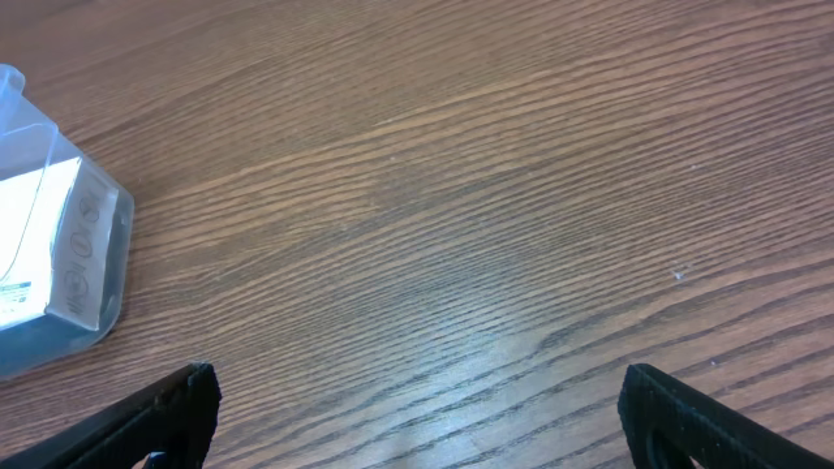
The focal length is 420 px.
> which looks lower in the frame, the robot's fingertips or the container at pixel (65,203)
The robot's fingertips are lower in the frame.
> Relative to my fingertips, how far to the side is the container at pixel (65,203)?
I'd say 0.192 m left.
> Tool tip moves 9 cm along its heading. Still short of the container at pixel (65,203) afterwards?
Yes
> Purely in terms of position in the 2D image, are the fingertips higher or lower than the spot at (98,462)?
The fingertips are higher in the 2D image.
